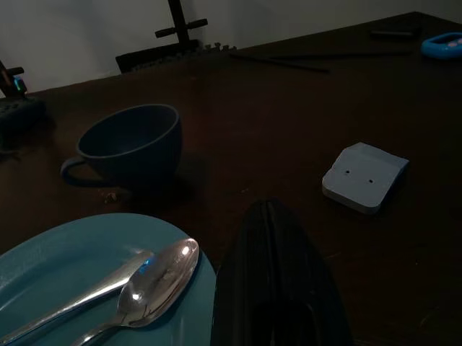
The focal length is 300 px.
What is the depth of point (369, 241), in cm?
20.0
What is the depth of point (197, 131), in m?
0.37
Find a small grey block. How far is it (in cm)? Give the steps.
Pixel: (364, 177)
Endpoints: (336, 159), (389, 191)
Size in pixels = √((389 − 336)² + (191 − 159)²) = 62 px
Real size ≈ 4.9 cm
Distance from the camera = focal length × real size / size in pixels = 300 × 4.9 / 62 = 23.7 cm
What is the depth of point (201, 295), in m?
0.18
